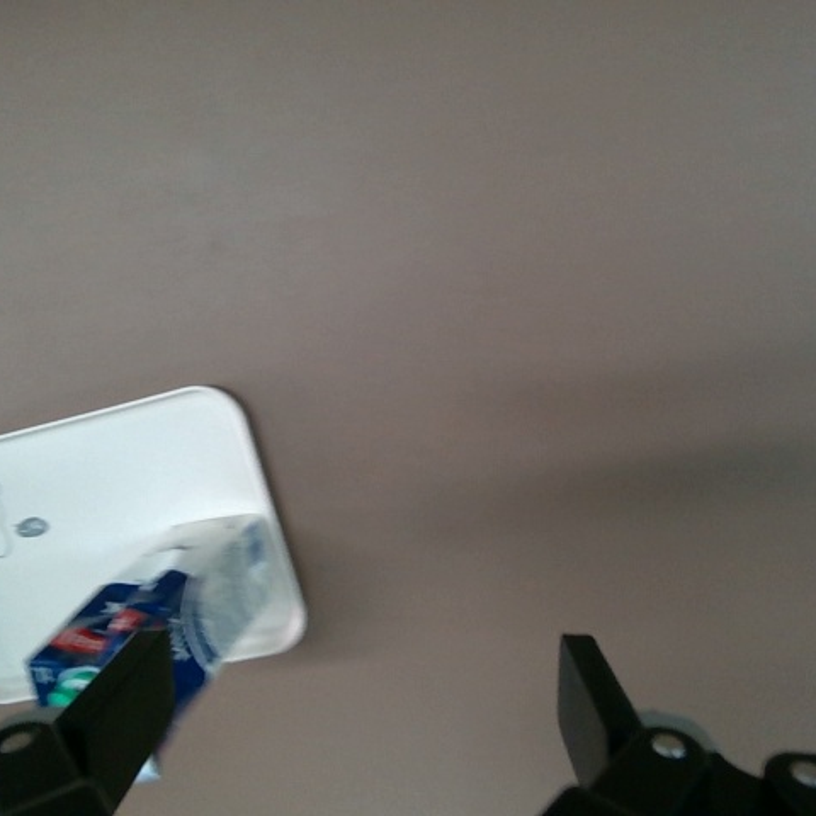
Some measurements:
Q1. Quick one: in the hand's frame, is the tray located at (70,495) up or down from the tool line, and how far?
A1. down 4.9 cm

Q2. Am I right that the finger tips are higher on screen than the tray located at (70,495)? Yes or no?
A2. no

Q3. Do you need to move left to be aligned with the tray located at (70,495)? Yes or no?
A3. yes

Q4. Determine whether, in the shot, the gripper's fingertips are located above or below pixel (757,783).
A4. above

